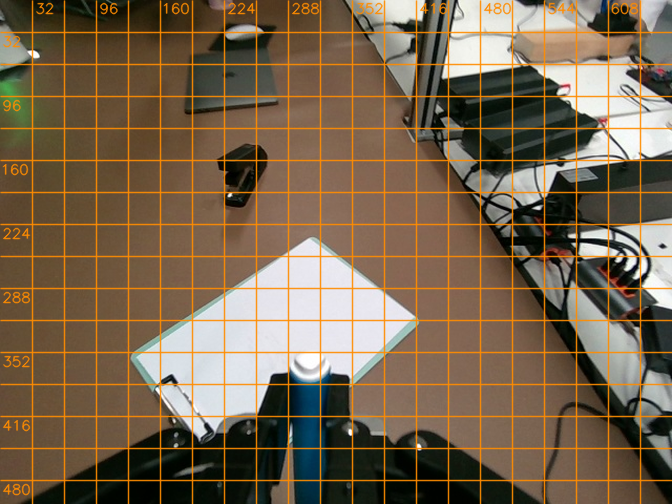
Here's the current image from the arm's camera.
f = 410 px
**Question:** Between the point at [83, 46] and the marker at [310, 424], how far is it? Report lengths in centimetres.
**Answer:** 142.5 cm

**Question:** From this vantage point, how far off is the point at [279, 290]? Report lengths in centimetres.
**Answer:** 58.2 cm

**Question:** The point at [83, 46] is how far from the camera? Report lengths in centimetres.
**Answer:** 117.4 cm

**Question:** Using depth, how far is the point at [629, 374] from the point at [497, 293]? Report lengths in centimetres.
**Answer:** 18.5 cm

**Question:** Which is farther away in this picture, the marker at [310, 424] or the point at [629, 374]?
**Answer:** The point at [629, 374]

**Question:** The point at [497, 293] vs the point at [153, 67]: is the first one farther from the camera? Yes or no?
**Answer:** No

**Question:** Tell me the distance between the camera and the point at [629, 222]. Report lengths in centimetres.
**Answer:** 68.0 cm

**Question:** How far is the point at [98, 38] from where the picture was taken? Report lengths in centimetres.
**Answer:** 121.8 cm

